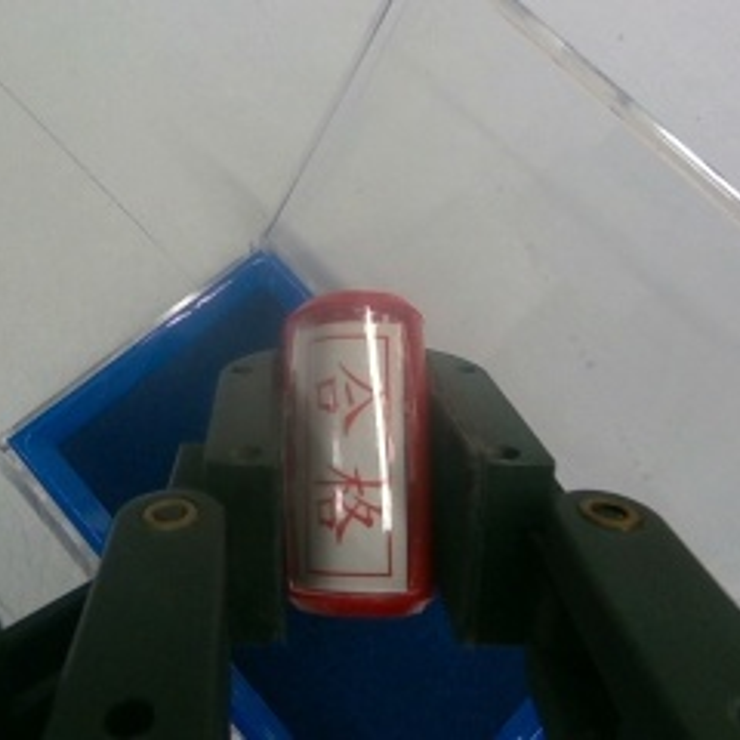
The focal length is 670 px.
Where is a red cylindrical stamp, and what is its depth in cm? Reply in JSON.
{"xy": [356, 346], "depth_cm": 9.1}
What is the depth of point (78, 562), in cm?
16.7
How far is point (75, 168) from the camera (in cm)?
20.2
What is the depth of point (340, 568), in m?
0.085
